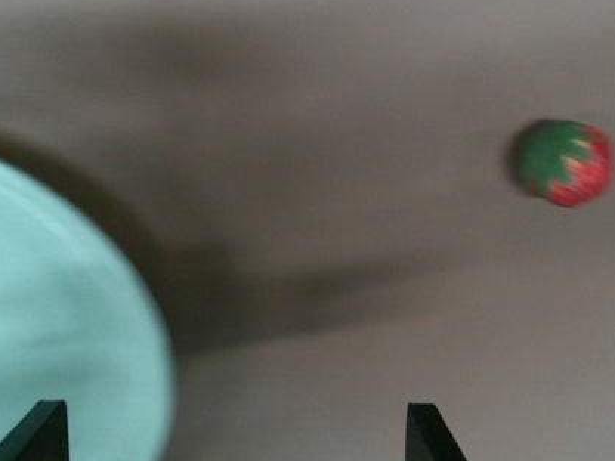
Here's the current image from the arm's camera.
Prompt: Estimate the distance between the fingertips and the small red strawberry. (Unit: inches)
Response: That's about 5.9 inches.

